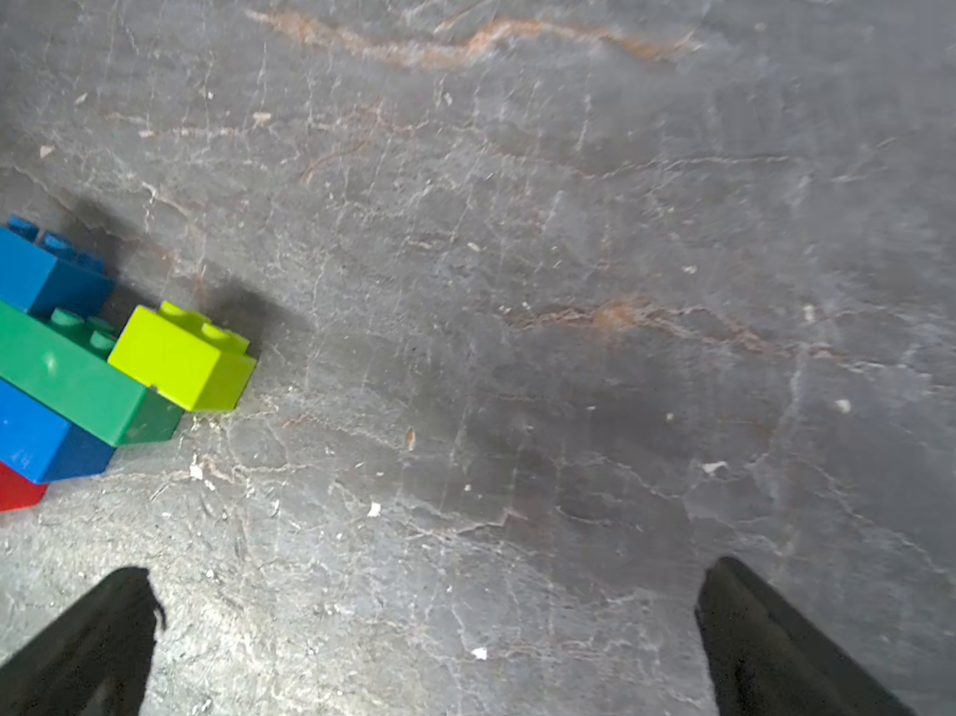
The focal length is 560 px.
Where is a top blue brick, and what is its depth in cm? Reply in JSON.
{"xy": [30, 269], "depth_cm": 18.3}
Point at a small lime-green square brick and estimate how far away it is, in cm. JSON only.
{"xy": [175, 352], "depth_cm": 17.3}
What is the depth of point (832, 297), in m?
0.194
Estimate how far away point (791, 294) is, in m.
0.195
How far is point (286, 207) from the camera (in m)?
0.215
